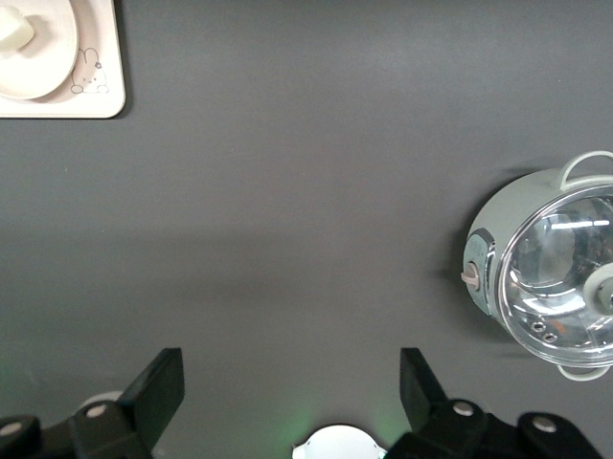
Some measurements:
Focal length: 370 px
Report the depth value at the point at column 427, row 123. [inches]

21.0 inches.

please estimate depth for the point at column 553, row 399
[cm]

64.3 centimetres.

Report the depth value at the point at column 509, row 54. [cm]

49.9 centimetres.

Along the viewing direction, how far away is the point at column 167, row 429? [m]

0.728 metres.

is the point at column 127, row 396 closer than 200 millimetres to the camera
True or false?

True.

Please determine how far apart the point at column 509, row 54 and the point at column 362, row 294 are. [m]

0.408 metres.

